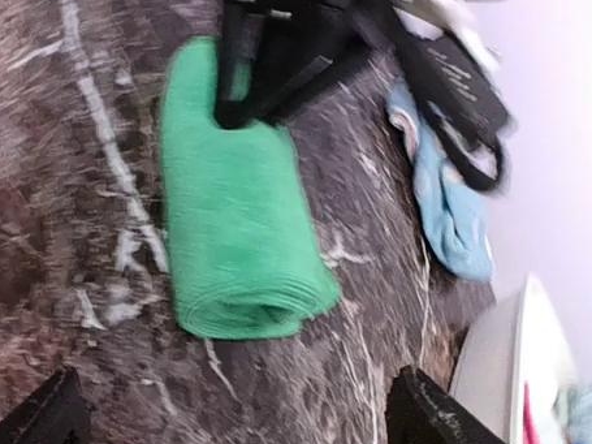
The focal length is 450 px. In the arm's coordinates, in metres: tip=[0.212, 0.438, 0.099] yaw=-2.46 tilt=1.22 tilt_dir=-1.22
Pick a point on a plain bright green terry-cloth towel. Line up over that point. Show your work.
Plain bright green terry-cloth towel: pixel (250, 276)
Where the gripper would land: (87, 409)
Gap right in the image ≈ 0.029 m
Gap up in the image ≈ 0.046 m
Image right, in the arm's axes = (cos(yaw), sin(yaw)) = (cos(-2.46), sin(-2.46)) = (-0.777, -0.630)
Image up, in the arm's axes = (-sin(yaw), cos(yaw)) = (0.630, -0.777)
Move = gap right × image right + gap up × image up = 0.029 × (-0.777, -0.630) + 0.046 × (0.630, -0.777) = (0.006, -0.054) m
New position = tip + move = (0.212, 0.438) + (0.006, -0.054) = (0.218, 0.384) m
Length of the move = √(0.006² + (-0.054)²) = 0.054 m
Already lined up (within 0.02 m)? 0.054 ≥ 0.02, so no
